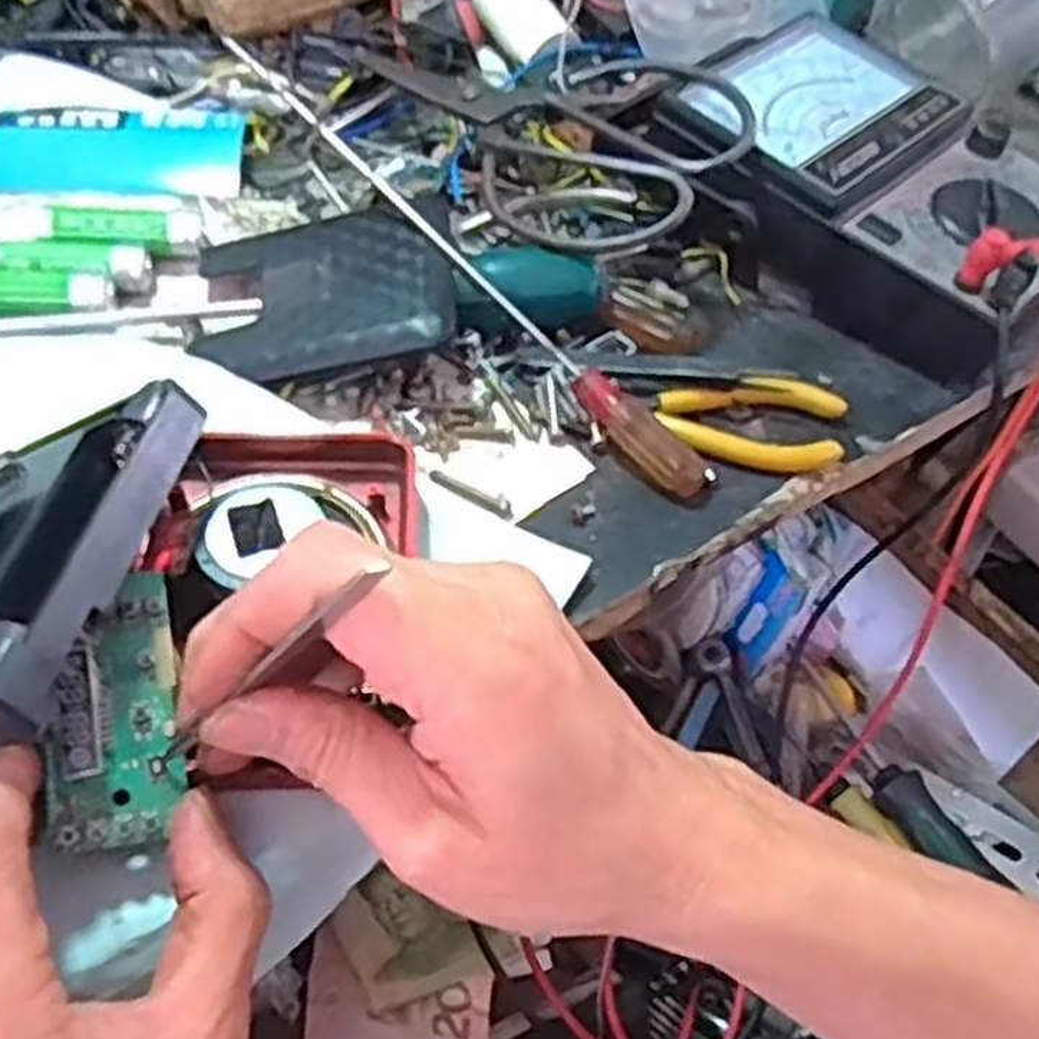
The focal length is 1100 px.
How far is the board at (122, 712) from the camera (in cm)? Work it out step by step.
Edges: (131, 572), (138, 851)
True size ≈ 7.3 cm
Apparent size = √((138 - 131)² + (851 - 572)²) = 279 px
Depth = focal length · true size / apparent size = 1100 · 7.3 / 279 = 28.8 cm
